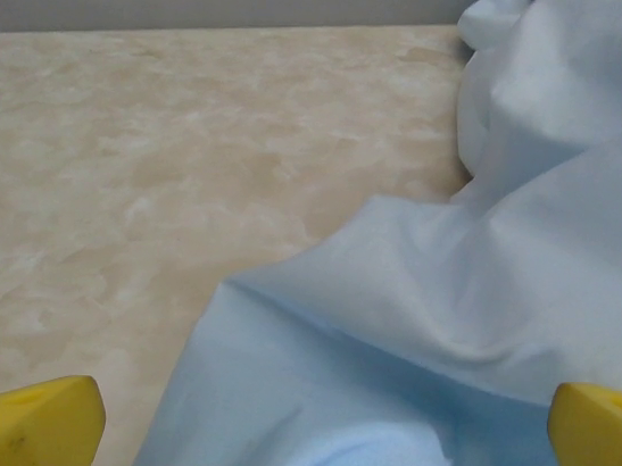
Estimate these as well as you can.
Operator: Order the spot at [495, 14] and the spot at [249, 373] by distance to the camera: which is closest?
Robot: The spot at [249, 373]
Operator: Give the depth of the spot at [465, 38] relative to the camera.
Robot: About 34.2 cm
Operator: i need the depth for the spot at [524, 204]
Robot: About 12.5 cm
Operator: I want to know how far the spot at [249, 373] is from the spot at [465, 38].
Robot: About 31.3 cm
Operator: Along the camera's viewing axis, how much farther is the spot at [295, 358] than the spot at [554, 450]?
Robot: About 5.5 cm
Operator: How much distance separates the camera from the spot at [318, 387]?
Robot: About 13.4 cm
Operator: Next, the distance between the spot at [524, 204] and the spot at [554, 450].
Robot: About 6.5 cm
